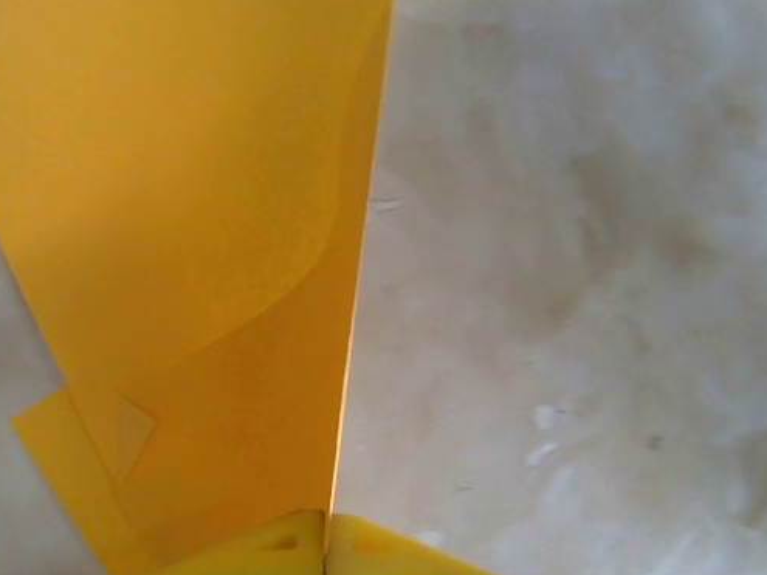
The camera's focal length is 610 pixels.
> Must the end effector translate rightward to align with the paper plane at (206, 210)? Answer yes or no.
No
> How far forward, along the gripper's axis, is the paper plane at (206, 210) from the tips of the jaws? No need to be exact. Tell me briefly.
The approach depth from the fingertips to the paper plane at (206, 210) is about 2 inches.
